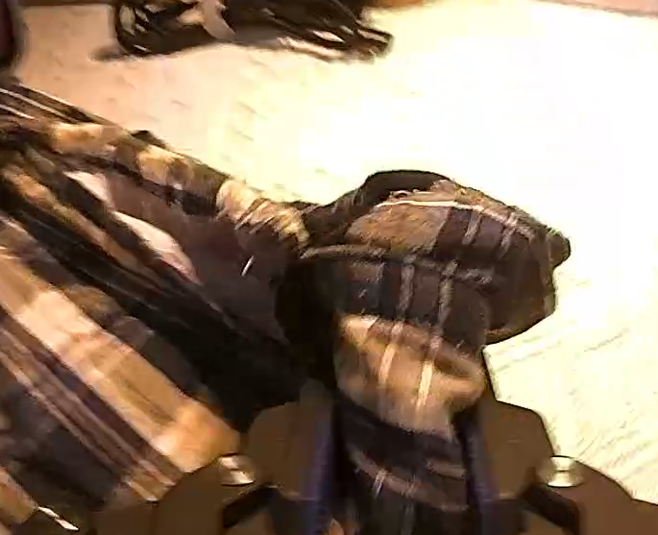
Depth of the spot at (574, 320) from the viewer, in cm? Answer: 16 cm
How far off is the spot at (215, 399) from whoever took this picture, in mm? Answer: 144 mm
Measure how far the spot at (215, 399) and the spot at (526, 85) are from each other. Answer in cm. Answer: 18 cm
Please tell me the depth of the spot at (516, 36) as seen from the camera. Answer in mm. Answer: 252 mm
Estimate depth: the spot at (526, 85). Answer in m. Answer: 0.23 m
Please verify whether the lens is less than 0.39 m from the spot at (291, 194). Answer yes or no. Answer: yes
